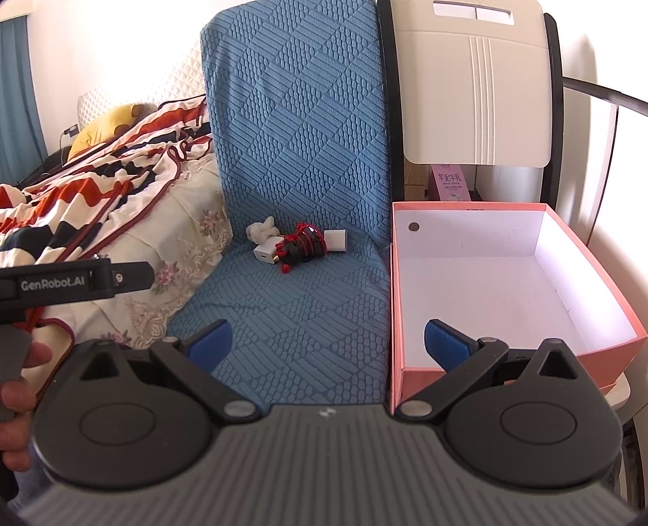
camera-to-surface at (578,321) distance (mm) ... 323
camera-to-surface at (527,54) distance (mm) ... 334
camera-to-surface at (267,134) distance (mm) ... 497
camera-to-surface at (198,449) distance (mm) ... 43
camera-to-surface at (532,263) distance (mm) ... 459
camera-to-surface at (536,261) distance (mm) ... 460
the surface at (267,134) / the surface at (536,261) distance (mm) ... 540
